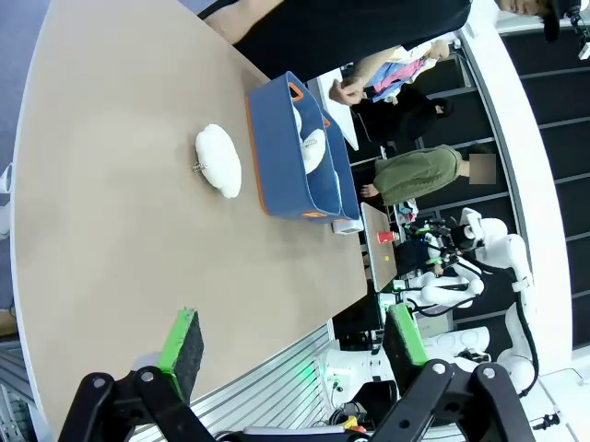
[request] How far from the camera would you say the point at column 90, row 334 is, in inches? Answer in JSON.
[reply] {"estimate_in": 10.3}
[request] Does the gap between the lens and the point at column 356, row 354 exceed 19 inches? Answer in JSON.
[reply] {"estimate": true}
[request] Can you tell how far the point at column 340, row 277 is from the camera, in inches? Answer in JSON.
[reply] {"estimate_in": 40.8}
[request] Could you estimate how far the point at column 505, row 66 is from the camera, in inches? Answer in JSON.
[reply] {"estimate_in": 141.4}
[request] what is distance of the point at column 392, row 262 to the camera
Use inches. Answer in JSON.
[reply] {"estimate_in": 108.1}
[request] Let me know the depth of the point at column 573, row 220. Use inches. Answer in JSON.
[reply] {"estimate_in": 125.9}
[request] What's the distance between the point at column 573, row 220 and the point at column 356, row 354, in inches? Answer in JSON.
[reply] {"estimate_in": 161.8}
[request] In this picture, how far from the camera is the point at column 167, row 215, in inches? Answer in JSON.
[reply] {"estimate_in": 15.8}
